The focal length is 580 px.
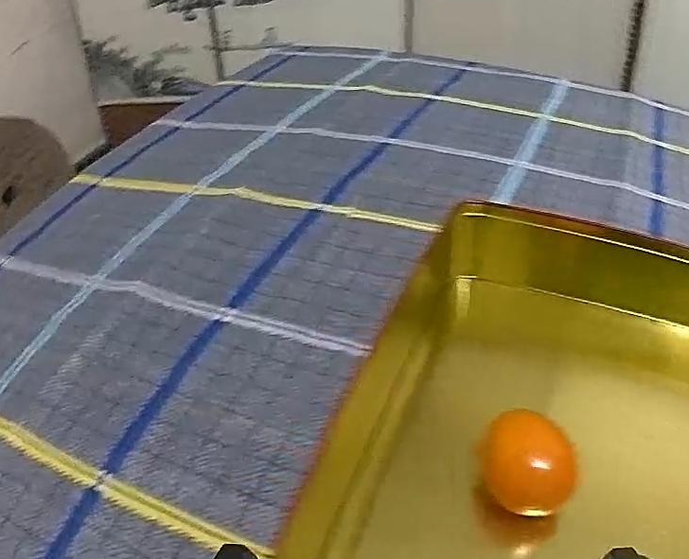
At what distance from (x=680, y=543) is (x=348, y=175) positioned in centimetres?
31.4

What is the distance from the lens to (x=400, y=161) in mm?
419

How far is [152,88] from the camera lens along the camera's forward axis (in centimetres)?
151.2

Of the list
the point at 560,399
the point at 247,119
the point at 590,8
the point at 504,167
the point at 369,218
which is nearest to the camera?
the point at 560,399

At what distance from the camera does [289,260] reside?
33.1 centimetres

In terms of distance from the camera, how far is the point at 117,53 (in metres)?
1.487

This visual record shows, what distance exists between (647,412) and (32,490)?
0.908 feet

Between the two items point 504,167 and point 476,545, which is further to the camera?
point 504,167

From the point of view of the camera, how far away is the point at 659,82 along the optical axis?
2.585 ft

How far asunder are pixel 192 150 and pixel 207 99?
0.128m

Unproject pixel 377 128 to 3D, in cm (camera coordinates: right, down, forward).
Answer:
(2.4, -12.7, 47.2)

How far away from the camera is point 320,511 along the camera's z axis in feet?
0.563

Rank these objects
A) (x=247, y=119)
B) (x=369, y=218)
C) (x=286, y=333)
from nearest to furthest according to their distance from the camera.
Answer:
(x=286, y=333) → (x=369, y=218) → (x=247, y=119)

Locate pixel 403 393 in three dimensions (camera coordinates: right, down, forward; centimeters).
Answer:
(2.5, 4.9, 24.2)

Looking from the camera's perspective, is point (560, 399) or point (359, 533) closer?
point (359, 533)

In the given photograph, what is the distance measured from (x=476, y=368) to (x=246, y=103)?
396mm

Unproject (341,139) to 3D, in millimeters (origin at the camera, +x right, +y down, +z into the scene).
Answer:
(-5, -112, 456)

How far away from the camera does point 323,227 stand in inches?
13.98

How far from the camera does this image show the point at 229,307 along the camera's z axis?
302 mm

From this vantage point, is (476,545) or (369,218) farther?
(369,218)

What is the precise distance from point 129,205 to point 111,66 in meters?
1.364

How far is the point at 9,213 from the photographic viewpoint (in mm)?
1397
